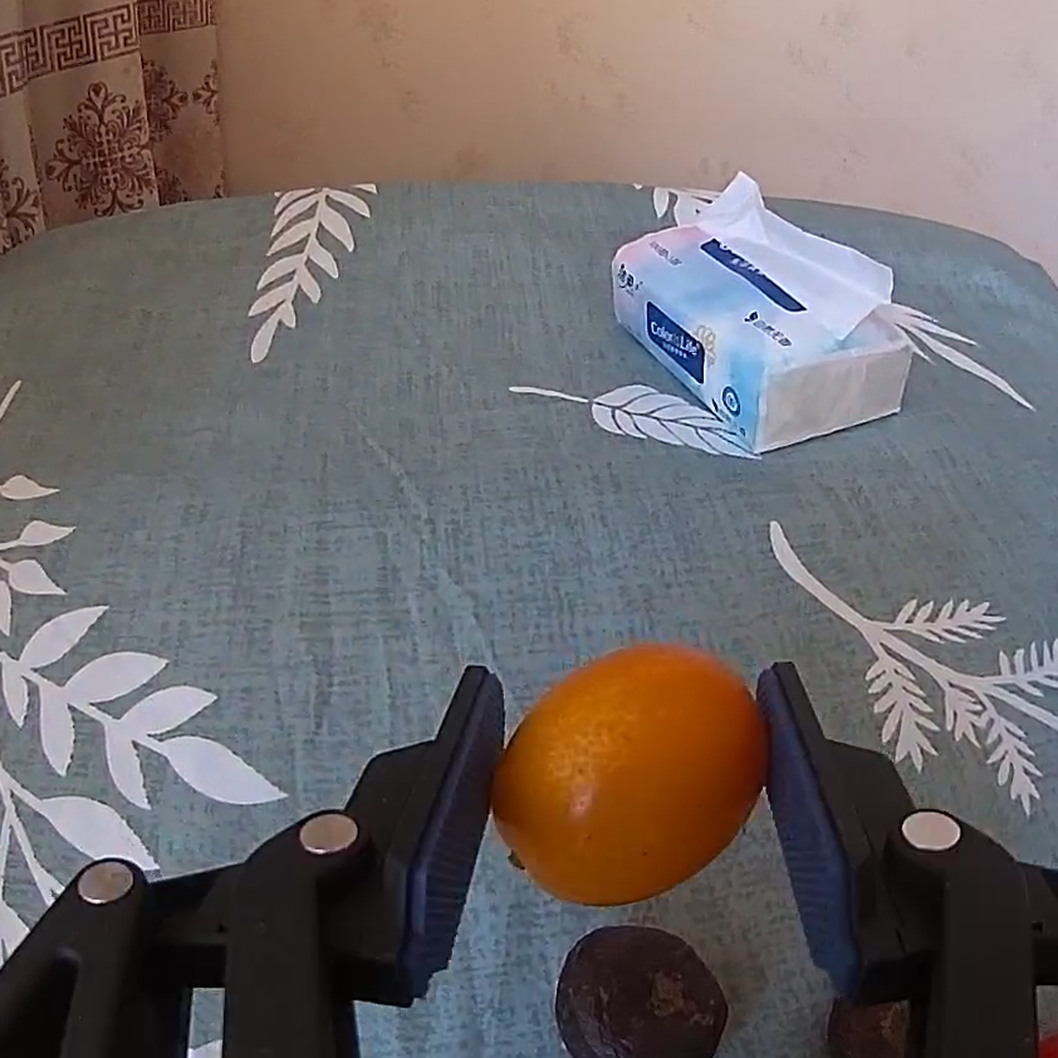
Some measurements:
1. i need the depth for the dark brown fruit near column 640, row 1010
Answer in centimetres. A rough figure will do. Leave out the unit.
14
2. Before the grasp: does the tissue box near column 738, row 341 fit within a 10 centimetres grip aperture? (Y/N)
Y
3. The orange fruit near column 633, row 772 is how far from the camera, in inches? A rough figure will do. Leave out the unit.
4
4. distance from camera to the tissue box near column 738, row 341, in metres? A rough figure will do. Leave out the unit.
0.31
